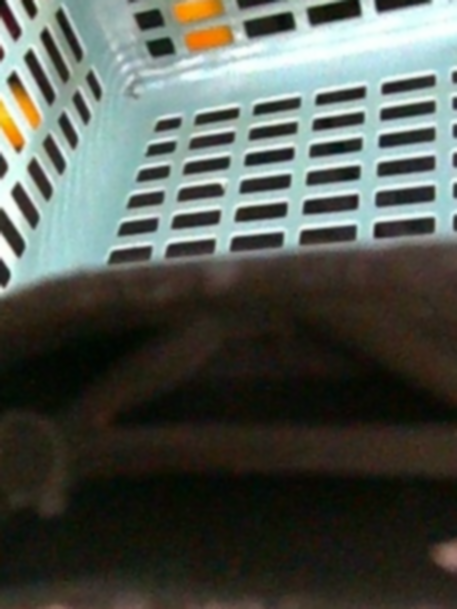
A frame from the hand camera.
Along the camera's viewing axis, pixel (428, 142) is 31 centimeters out.
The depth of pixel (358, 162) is 31 centimeters.
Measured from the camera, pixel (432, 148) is 31 centimeters away.
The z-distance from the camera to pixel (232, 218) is 32 centimeters.
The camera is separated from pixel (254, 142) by 33 centimeters.
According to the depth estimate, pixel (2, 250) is 29 centimeters from the camera.
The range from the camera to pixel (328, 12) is 34 centimeters.
